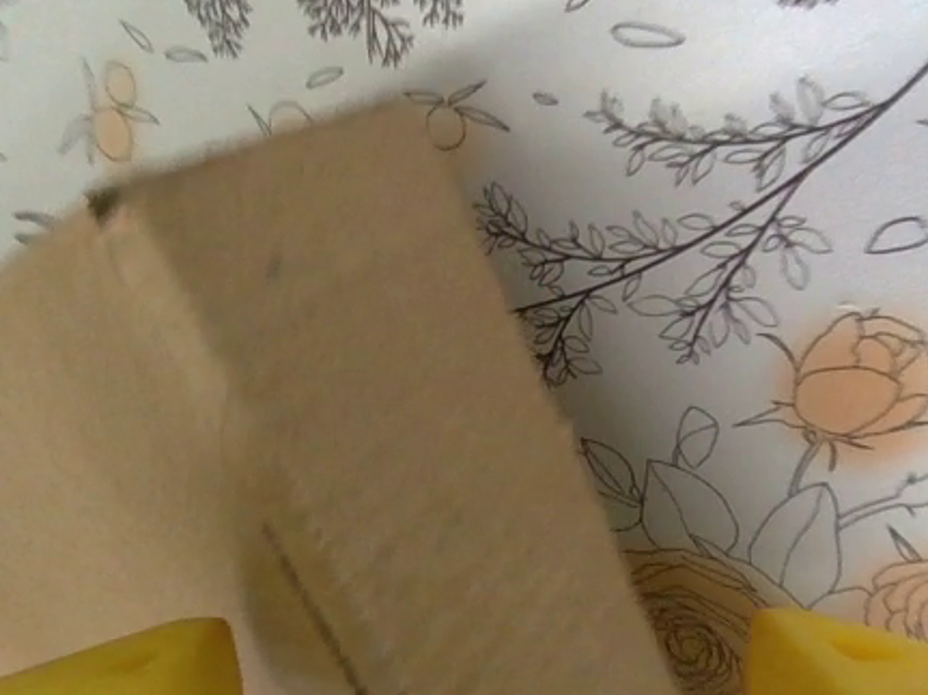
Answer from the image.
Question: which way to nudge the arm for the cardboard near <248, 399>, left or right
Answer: Relative to the end effector, the cardboard near <248, 399> falls on the left.

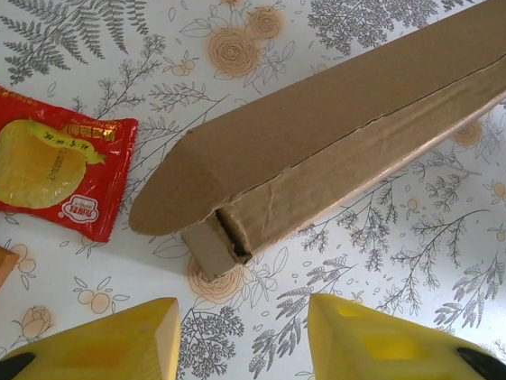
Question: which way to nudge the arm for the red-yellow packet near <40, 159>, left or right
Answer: Relative to the end effector, the red-yellow packet near <40, 159> falls on the left.

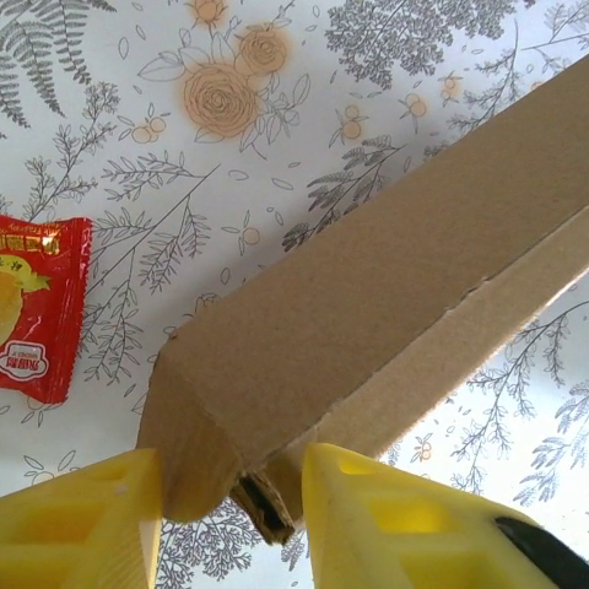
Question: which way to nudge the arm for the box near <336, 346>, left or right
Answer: Relative to the end effector, the box near <336, 346> falls on the right.

